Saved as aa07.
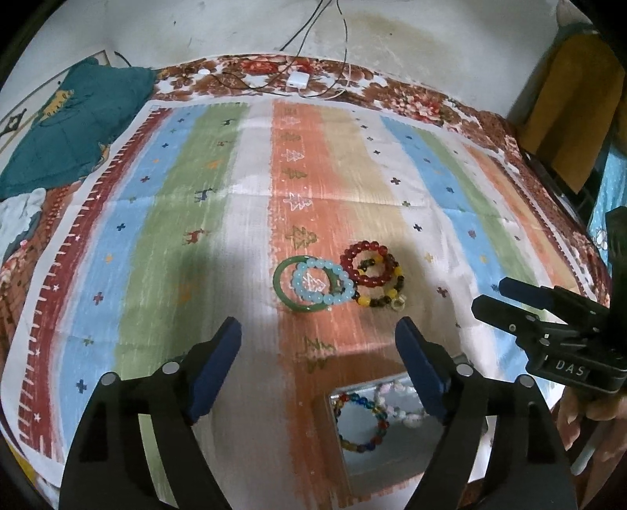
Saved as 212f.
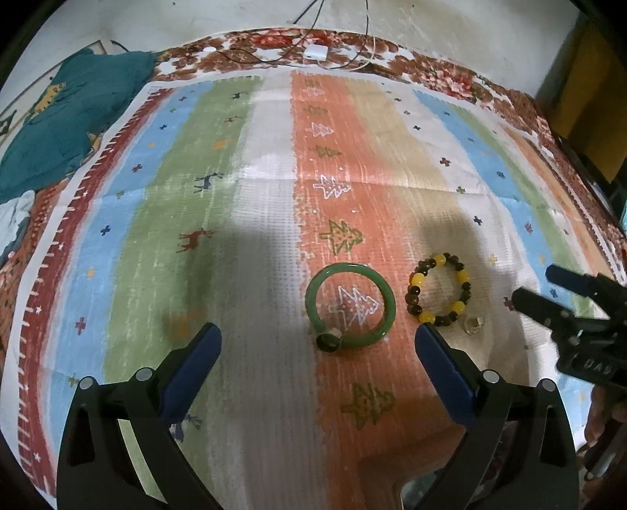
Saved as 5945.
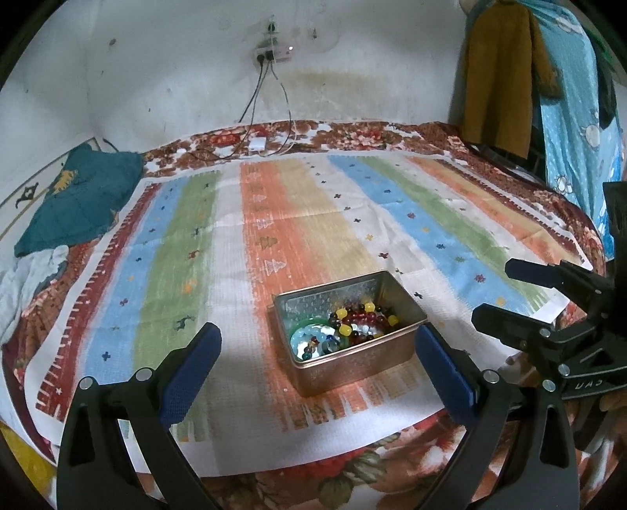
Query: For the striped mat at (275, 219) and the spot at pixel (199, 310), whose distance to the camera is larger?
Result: The striped mat at (275, 219)
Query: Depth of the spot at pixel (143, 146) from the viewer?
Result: Roughly 88.3 centimeters
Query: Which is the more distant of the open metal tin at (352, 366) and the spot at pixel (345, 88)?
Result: The spot at pixel (345, 88)
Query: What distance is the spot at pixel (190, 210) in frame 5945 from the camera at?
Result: Roughly 53.2 centimeters
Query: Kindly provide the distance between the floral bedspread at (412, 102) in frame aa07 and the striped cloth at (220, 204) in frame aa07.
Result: Roughly 84.2 centimeters
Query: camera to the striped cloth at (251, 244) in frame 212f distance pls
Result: Roughly 21.2 centimeters
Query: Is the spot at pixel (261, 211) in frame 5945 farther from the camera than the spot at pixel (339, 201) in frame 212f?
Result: Yes
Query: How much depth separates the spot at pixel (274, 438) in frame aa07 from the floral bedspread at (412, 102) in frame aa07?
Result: Roughly 56.4 centimeters
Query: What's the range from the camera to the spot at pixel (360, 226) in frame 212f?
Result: Roughly 23.8 centimeters
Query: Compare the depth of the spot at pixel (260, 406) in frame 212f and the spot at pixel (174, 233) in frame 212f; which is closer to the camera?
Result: The spot at pixel (260, 406) in frame 212f
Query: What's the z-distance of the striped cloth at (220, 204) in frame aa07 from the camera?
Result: Roughly 32.1 centimeters
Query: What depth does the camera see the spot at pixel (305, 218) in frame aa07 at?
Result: Roughly 33.7 centimeters
